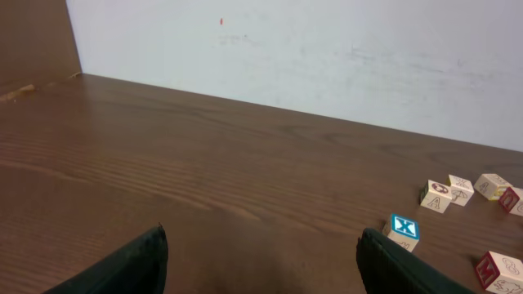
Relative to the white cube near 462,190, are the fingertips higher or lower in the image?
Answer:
lower
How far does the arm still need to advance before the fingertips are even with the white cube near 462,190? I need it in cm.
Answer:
24.1 centimetres
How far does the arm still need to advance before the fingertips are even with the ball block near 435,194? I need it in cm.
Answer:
22.7 centimetres
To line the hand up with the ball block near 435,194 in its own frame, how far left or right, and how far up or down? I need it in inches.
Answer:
right by 9.3 inches, then down by 5.7 inches
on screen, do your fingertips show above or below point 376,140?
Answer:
below
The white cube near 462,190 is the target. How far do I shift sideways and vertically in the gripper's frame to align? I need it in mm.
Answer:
right by 285 millimetres, then down by 149 millimetres
